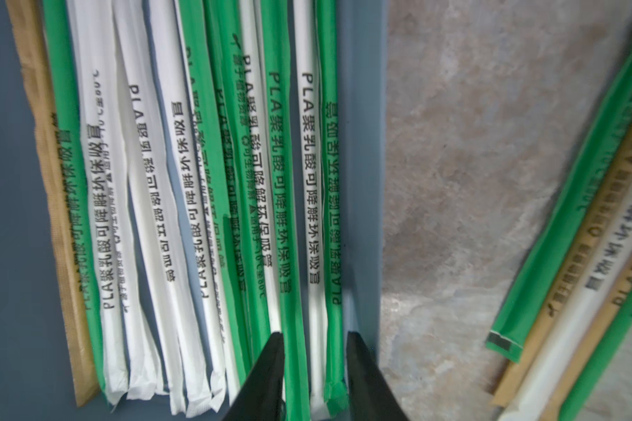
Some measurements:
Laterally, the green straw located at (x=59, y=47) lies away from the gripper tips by 11.7 centimeters left.
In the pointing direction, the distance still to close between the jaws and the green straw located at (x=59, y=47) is 5.8 centimeters.
